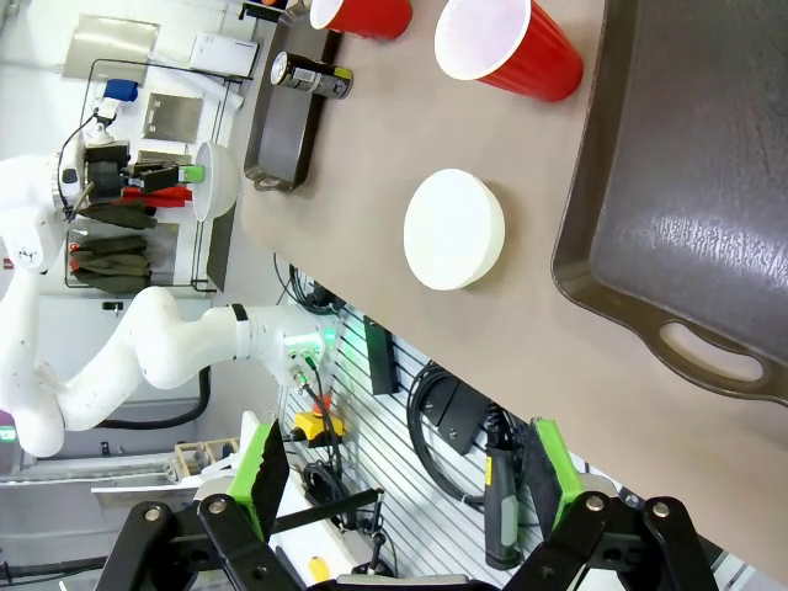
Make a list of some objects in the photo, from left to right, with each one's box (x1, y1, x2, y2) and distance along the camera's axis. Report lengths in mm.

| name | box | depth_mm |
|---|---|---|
| small dark rectangular tray | [244, 4, 341, 192] | 799 |
| black can | [271, 52, 353, 98] | 557 |
| red plastic cup | [435, 0, 584, 102] | 264 |
| small dark rectangular tray | [553, 0, 788, 405] | 278 |

